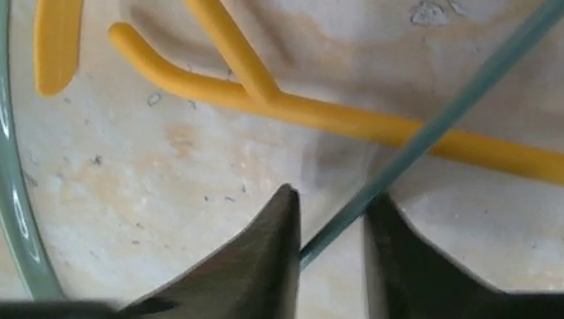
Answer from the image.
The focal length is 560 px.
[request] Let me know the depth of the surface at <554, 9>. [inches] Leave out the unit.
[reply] 3.9
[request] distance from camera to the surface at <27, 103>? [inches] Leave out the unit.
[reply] 7.6
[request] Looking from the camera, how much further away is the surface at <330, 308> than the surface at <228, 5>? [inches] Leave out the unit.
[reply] 2.2
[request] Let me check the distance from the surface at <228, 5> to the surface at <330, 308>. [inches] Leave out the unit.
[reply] 4.2
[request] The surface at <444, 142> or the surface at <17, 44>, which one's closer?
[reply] surface at <444, 142>
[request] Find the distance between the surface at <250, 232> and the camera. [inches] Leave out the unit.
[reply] 4.3
